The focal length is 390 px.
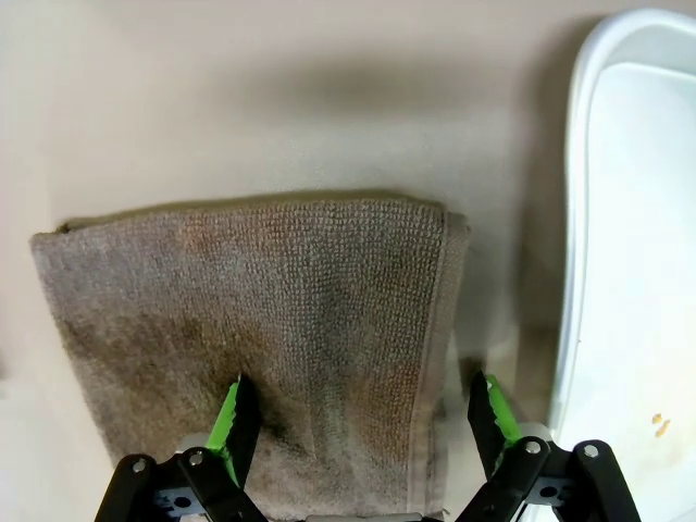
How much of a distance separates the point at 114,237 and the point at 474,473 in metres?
0.18

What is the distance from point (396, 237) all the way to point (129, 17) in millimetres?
123

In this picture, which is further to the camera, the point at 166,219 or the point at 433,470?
the point at 433,470

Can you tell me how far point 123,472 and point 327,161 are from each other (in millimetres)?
108

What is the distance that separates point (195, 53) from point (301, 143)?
0.161 feet

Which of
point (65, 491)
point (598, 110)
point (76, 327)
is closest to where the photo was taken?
point (598, 110)

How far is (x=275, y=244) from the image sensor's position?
0.11 metres

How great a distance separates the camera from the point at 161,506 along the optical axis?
0.08 metres

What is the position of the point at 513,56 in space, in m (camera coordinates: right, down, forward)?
(0.054, -0.070, 0.110)

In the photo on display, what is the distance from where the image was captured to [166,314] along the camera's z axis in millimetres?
124

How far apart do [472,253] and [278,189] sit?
0.07 metres

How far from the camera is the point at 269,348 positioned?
0.13m

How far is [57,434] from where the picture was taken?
172mm

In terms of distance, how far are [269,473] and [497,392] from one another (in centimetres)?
10.0

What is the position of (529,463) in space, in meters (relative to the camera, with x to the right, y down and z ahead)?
(0.045, 0.049, 0.084)

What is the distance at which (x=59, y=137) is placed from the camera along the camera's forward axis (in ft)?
0.40

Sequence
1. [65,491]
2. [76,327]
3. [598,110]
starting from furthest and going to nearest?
1. [65,491]
2. [76,327]
3. [598,110]

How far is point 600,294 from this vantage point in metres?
0.13

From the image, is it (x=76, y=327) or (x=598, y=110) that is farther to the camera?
(x=76, y=327)

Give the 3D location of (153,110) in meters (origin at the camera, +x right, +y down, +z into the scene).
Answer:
(-0.067, -0.055, 0.119)

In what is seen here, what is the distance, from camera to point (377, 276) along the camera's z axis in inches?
4.47

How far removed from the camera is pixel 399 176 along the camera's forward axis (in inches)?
4.90

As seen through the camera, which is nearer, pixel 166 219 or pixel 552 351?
pixel 166 219
